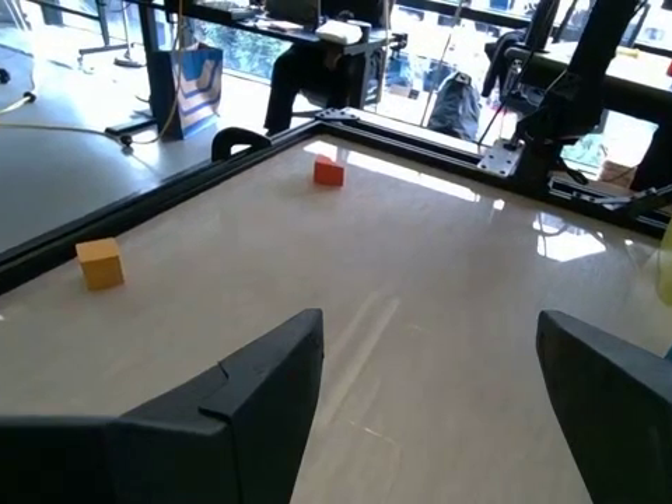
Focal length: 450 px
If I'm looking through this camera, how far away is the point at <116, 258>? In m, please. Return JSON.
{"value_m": 0.406}

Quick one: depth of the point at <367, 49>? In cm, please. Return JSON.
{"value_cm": 227.4}

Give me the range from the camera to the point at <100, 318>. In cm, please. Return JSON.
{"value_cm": 39.2}

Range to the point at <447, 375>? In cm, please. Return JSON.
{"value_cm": 37.1}

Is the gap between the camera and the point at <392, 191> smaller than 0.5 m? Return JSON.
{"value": false}

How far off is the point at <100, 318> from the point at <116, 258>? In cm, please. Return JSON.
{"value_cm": 5.2}

